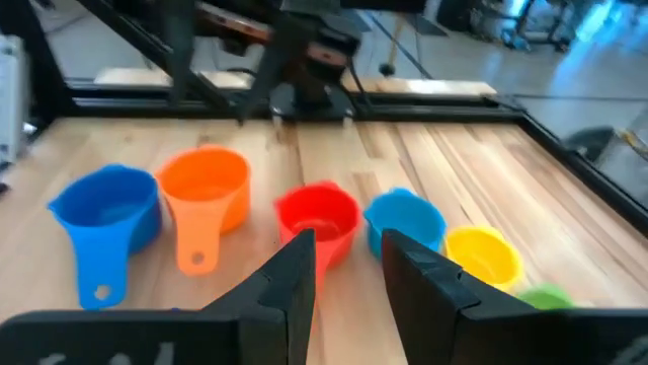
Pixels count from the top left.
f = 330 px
Would cropping away the right half of this picture keep the orange cup at (204, 176) in view?
Answer:
Yes
For a person standing opposite the camera and facing it, which side of the orange cup at (204, 176) is the red cup at (318, 207) on from their point of view, right or left?
Answer:
Left
